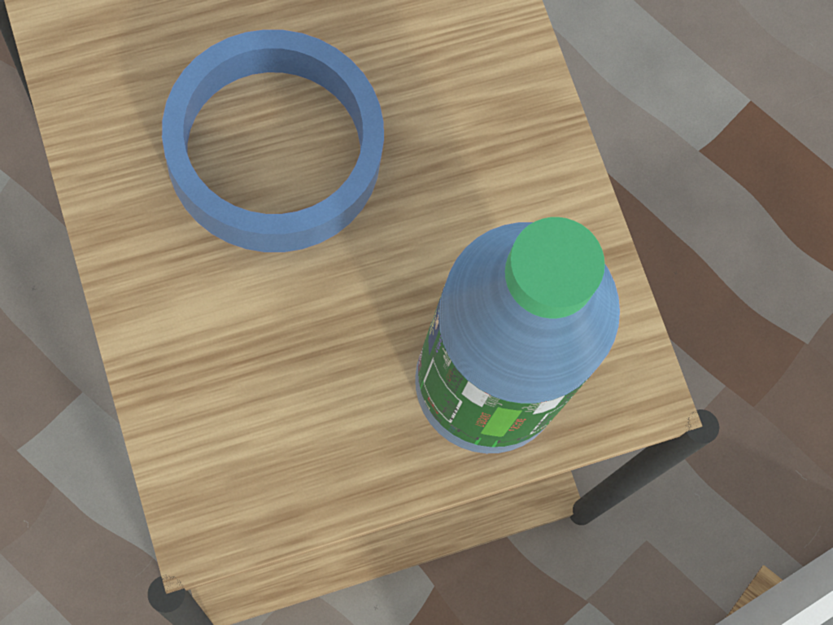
Input: Okay, the bottle located at x=516, y=333 versus the spot at pixel x=98, y=313: which one's closer to the camera? Answer in a sentence.
Output: Between the bottle located at x=516, y=333 and the spot at pixel x=98, y=313, the one closer to the camera is the bottle located at x=516, y=333.
Input: Tell me the distance from the viewpoint to the spot at pixel x=758, y=506. (in meters) Answer in a sentence.
Output: Relative to the camera, the spot at pixel x=758, y=506 sits at a depth of 0.874 metres.
Input: Which sits in front relative to the camera, the spot at pixel x=310, y=556 or the spot at pixel x=189, y=213? Answer in a sentence.
Output: Looking at the spot at pixel x=310, y=556 and the spot at pixel x=189, y=213, what sits nearer the lens is the spot at pixel x=189, y=213.
Input: If I'm looking through this camera, how far away is the spot at pixel x=401, y=125? (in meters) Answer in a sentence.
Output: From where the picture was taken, the spot at pixel x=401, y=125 is about 0.637 metres away.
Input: Has the spot at pixel x=147, y=355 got more than 0.8 metres of space between it and the camera? Answer yes or no.
Output: No.
